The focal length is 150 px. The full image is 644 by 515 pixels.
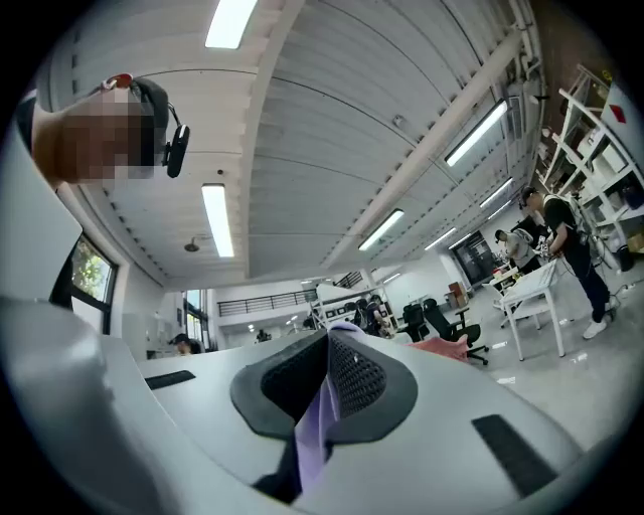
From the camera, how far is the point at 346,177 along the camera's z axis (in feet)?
6.012

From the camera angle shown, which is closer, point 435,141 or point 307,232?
point 435,141

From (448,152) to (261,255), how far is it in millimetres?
3765

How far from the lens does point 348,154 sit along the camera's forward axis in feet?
5.010

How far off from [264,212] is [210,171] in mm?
854

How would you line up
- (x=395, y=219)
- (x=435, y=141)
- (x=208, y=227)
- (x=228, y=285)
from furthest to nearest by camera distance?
(x=228, y=285) > (x=395, y=219) > (x=208, y=227) > (x=435, y=141)

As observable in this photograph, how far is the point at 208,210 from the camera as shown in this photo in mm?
1176

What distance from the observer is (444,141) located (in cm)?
135.6

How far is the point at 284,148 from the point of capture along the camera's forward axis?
49.62 inches

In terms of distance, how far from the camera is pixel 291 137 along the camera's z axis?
3.881 feet

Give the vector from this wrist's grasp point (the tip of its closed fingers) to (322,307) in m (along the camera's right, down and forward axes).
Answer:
(-0.161, 0.978, 2.906)

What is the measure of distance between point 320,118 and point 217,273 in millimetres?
3257

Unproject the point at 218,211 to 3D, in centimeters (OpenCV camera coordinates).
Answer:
(-107.7, -43.8, 123.3)

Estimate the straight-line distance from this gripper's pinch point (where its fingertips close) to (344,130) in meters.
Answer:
1.763

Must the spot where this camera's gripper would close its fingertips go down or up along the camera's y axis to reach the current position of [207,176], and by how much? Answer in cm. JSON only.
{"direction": "up", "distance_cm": 87.2}

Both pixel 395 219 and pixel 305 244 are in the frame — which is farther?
pixel 305 244

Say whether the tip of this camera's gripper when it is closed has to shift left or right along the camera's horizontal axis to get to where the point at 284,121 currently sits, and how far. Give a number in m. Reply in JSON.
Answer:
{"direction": "left", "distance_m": 0.399}

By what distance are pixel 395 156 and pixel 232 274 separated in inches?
141.35

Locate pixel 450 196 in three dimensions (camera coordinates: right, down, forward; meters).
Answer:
(2.766, -1.403, 2.835)

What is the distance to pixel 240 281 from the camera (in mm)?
2925

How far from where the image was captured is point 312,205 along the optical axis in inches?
83.14

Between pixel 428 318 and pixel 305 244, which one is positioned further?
pixel 305 244

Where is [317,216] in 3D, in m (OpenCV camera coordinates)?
(-0.211, -0.644, 2.360)

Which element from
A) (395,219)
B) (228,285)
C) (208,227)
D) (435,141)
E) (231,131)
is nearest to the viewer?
(231,131)

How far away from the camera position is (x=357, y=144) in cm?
143.5

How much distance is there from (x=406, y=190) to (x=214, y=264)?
3.807m

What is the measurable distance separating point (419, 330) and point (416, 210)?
257.4cm
